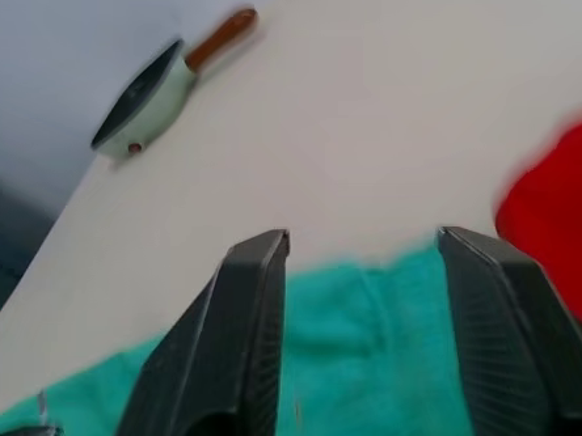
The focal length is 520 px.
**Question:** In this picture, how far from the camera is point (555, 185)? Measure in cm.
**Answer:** 18.4 centimeters

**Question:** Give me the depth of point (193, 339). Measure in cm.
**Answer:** 6.8 centimeters

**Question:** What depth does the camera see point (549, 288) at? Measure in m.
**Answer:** 0.067 meters

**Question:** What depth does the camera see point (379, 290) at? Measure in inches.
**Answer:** 8.3 inches

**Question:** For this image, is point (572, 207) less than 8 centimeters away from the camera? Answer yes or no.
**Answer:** no

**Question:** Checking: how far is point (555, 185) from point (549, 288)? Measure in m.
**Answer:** 0.135 meters

